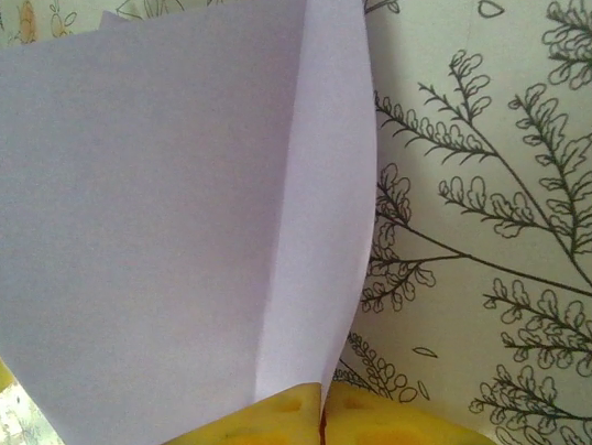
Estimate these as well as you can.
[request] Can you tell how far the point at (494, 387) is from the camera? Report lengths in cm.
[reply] Approximately 7.3 cm.
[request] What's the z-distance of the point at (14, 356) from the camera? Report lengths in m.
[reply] Approximately 0.091 m.
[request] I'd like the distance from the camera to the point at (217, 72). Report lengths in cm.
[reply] Approximately 9.0 cm.
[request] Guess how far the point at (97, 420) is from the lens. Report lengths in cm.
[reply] Approximately 10.0 cm.
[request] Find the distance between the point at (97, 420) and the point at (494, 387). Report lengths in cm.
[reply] Approximately 8.8 cm.
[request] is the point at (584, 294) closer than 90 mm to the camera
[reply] Yes.
